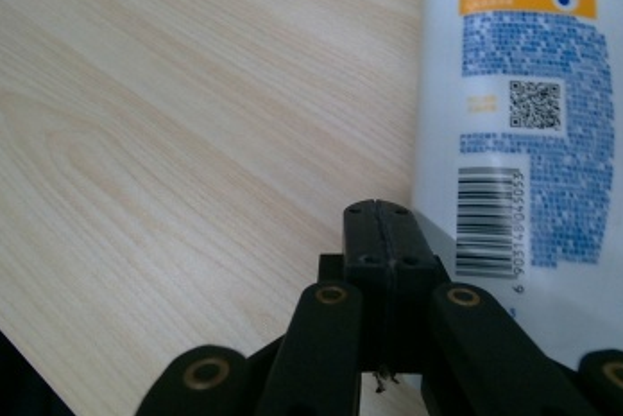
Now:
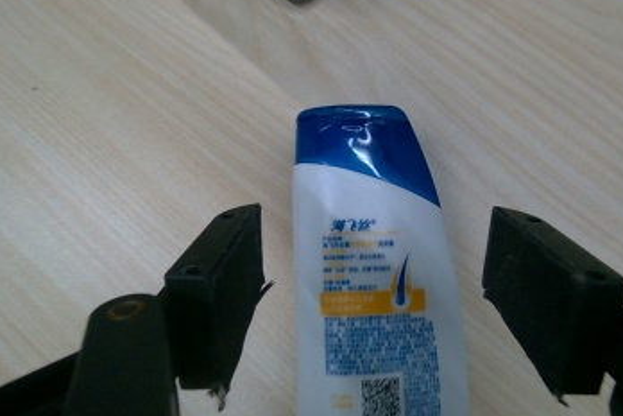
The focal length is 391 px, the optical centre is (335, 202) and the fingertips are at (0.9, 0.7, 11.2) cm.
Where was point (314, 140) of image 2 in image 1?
out of view
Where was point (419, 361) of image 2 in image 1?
[587, 74]
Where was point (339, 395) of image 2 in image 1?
[479, 97]
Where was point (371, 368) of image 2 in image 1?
[523, 69]
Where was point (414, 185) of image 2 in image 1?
out of view
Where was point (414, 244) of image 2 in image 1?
out of view
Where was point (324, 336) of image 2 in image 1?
[463, 35]
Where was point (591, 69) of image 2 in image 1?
out of view
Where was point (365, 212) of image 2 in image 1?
out of view
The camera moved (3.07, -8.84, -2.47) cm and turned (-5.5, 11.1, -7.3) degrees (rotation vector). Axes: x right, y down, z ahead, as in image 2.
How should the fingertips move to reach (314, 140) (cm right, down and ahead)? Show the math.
Match in image 1: out of view, so can't triangulate
Estimated depth ≈ 13.5 cm
Right of the camera = (x − centre x) × depth ÷ focal length = (314 − 335) × 13.5 ÷ 391 = -0.7 cm
Down from the camera = (y − centre y) × depth ÷ focal length = (140 − 202) × 13.5 ÷ 391 = -2.1 cm
Offset = (right, down, depth) − fingertips = (-0.7, -2.1, 13.5) − (0.9, 0.7, 11.2) = (-1.6, -2.8, 2.3) cm
Between the fingers? no
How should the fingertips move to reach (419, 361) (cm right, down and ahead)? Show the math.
Match in image 1: (587, 74)
Lens distortion: small
Corrected for the turn = (587, 74) rotated by (5.5, -11.1, 7.3) degrees = (511, 73)
Shift in y = 73 − 361 = -288 px
Pixels from centre = 73 − 202 = -129 px
Depth = (focal length × move down − pixels from centre × move ahead) ÷ shift = (391 × (-8.84) − (-129) × (-2.47)) ÷ (-288) = (-3456.44 − 318.63) ÷ (-288) = -3775.07 ÷ (-288) = 13.1 cm
Right of the camera = (x − centre x) × depth ÷ focal length = (419 − 335) × 13.1 ÷ 391 = 2.8 cm
Down from the camera = (y − centre y) × depth ÷ focal length = (361 − 202) × 13.1 ÷ 391 = 5.3 cm
Offset = (right, down, depth) − fingertips = (2.8, 5.3, 13.1) − (0.9, 0.7, 11.2) = (1.9, 4.6, 1.9) cm
Between the fingers? no
